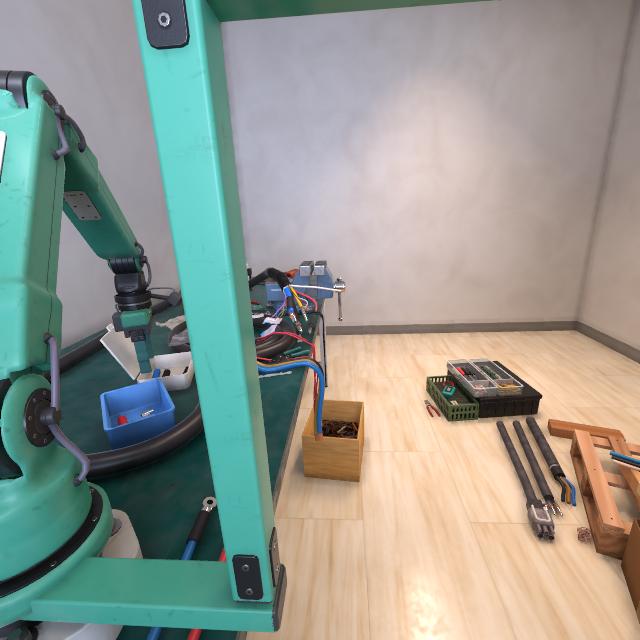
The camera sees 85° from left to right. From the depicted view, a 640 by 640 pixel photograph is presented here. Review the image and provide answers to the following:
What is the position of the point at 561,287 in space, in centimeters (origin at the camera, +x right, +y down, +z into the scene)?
(215.4, -29.0, 309.4)

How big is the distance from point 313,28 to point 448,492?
10.610 ft

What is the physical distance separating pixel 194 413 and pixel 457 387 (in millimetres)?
1899

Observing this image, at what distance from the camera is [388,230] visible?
3.052 metres

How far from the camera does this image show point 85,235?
0.590 meters

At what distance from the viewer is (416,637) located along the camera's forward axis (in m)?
0.970

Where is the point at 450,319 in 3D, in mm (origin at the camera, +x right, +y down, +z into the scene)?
(1223, -5, 3252)

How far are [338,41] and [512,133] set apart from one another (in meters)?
1.539

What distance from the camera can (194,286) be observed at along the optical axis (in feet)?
0.638

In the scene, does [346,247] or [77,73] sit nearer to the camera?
[77,73]

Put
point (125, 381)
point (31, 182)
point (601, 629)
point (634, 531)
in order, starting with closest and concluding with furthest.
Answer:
point (31, 182) → point (125, 381) → point (601, 629) → point (634, 531)

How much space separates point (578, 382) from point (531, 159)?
70.47 inches

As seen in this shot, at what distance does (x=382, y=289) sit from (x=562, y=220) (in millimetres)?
1596

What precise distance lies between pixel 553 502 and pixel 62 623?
1.625 m

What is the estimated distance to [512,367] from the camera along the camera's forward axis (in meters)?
2.532

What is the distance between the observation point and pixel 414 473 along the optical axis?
61.76 inches

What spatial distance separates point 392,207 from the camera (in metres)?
2.992

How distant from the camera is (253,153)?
2.941 m

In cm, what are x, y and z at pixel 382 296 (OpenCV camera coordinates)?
(58.2, -21.9, 323.2)

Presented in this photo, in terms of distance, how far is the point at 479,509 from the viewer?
1.367 m

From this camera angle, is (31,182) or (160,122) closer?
(160,122)

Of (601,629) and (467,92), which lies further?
(467,92)

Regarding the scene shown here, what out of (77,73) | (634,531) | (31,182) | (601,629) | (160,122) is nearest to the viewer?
(160,122)
